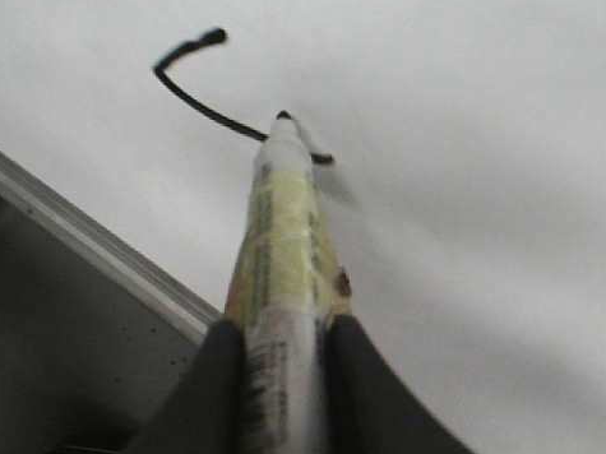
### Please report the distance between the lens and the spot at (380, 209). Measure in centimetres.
18.3 cm.

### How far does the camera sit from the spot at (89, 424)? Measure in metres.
1.065 m.

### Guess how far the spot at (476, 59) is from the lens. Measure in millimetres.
150 mm.

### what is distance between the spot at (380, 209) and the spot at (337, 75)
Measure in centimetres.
4.1 cm.

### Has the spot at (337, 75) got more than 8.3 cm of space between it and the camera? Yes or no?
Yes.

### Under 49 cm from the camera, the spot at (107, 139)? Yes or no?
Yes.

